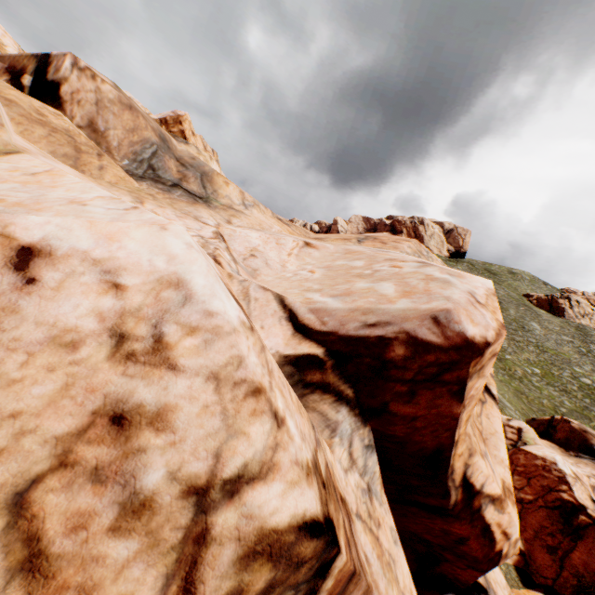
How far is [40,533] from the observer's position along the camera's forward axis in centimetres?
236

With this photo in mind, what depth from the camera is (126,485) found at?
2.67m

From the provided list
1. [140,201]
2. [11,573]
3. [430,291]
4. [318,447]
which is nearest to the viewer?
[11,573]

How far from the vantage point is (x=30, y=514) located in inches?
93.3

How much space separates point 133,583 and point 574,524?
73.6ft

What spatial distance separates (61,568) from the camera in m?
2.34

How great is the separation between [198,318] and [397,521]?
8.06 m

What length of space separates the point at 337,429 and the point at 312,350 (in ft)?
5.02

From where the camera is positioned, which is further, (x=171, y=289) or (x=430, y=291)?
(x=430, y=291)

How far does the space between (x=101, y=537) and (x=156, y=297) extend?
2205 mm

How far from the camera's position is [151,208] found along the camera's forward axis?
8.55m

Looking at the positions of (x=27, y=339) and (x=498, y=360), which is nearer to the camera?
(x=27, y=339)

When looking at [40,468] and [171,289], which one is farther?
[171,289]

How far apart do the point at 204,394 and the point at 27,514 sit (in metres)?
1.58

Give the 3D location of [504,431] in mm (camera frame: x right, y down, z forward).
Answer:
(16101, 10456, 23156)

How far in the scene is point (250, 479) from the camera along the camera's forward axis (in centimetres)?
309

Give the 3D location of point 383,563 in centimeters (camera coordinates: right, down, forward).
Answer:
(137, 425, 474)

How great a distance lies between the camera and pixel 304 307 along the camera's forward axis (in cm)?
675

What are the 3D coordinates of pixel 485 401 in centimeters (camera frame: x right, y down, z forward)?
(654, 360, 1033)

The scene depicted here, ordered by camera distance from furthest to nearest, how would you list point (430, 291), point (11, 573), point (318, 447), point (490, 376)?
point (490, 376) > point (430, 291) > point (318, 447) > point (11, 573)

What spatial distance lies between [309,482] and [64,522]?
7.53 ft

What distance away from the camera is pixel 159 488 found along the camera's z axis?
2758 millimetres

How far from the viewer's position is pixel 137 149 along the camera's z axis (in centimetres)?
1159
